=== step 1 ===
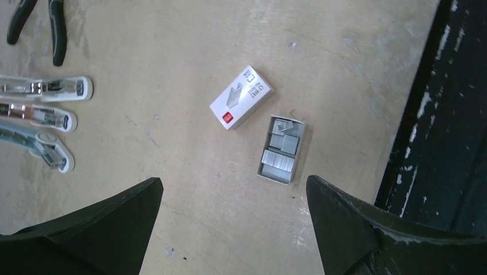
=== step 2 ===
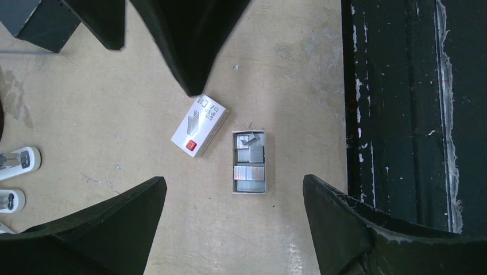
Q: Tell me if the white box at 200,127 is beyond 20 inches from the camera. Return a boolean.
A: false
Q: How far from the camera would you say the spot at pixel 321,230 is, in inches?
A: 4.5 inches
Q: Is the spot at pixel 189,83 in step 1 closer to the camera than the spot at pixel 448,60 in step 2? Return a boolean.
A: false
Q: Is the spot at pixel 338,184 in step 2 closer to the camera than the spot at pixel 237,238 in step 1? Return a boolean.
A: true
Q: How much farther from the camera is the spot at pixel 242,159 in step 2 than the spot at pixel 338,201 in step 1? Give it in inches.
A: 4.7 inches
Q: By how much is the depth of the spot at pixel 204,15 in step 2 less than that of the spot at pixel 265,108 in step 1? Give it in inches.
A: 4.2 inches
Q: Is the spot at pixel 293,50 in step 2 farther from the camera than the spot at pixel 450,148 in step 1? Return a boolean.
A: true
